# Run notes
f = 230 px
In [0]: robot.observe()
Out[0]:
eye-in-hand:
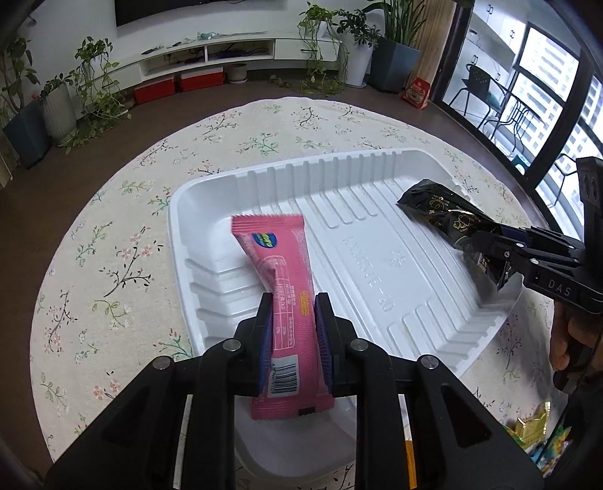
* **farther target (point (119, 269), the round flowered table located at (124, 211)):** The round flowered table located at (124, 211).
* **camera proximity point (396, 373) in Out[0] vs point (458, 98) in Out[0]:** Point (396, 373) in Out[0].
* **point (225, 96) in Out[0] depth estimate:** 139.2 cm.
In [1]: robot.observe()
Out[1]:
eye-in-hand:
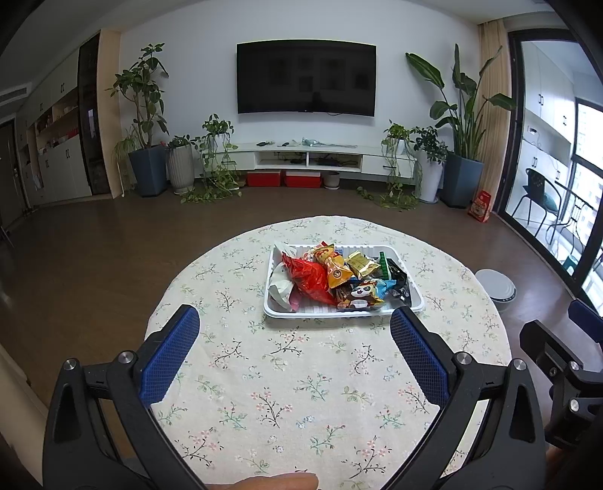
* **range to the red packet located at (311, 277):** 37.6 cm.
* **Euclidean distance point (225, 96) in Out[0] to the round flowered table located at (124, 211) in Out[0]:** 163.1 cm.
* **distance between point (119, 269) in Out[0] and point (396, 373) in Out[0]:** 19.0 cm.
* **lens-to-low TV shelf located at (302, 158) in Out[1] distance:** 229.3 cm.
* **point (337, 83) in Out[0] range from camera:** 158.8 cm.
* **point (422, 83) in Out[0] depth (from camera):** 163.9 cm.
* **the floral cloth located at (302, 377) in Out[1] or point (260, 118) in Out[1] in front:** The floral cloth located at (302, 377) in Out[1].
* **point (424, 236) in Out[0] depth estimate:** 19.2 cm.
